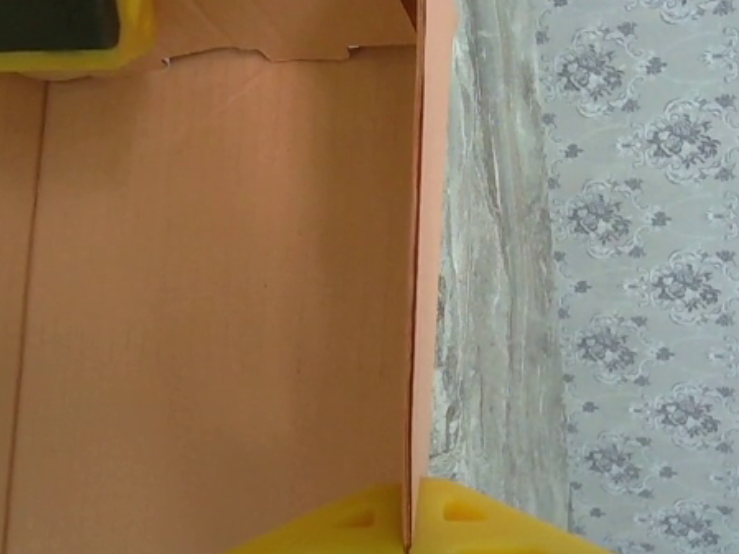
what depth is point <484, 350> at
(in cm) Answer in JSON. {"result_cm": 39.5}
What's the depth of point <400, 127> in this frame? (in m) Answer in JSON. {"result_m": 0.131}
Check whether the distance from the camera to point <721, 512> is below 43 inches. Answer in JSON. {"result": true}
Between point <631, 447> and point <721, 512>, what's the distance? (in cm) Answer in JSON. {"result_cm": 9.2}
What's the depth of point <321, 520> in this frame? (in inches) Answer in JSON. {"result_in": 3.2}
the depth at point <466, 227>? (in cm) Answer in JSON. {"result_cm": 36.9}
